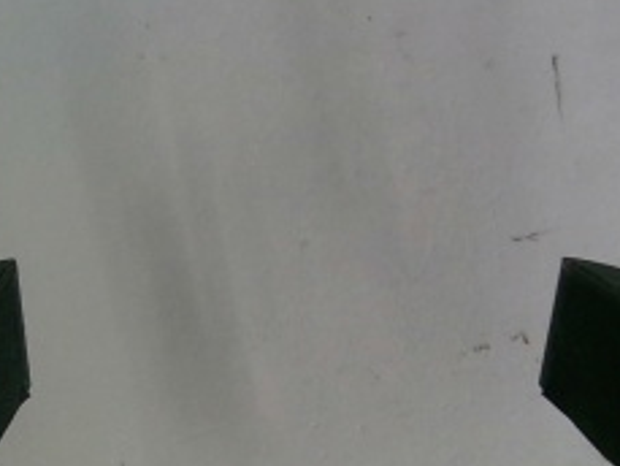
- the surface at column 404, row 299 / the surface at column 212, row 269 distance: 2 in
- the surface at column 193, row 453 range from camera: 6 in
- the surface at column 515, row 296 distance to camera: 7 in
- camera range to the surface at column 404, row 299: 6 in
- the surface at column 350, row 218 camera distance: 6 in
